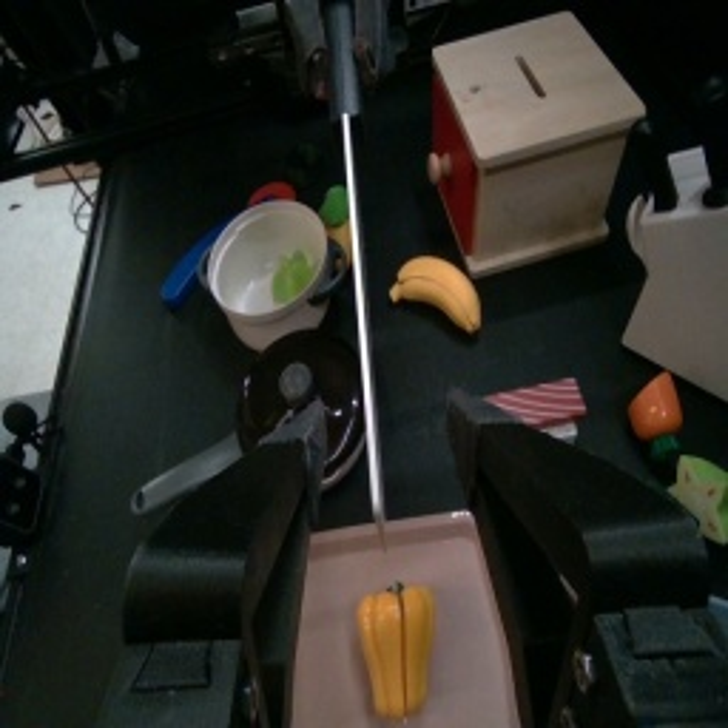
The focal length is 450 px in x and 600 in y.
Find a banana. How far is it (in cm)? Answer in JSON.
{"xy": [422, 280], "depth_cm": 41.7}
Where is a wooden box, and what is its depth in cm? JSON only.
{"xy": [533, 123], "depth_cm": 36.8}
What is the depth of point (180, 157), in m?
0.627
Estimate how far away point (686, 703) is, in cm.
6.3
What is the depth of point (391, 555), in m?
0.327
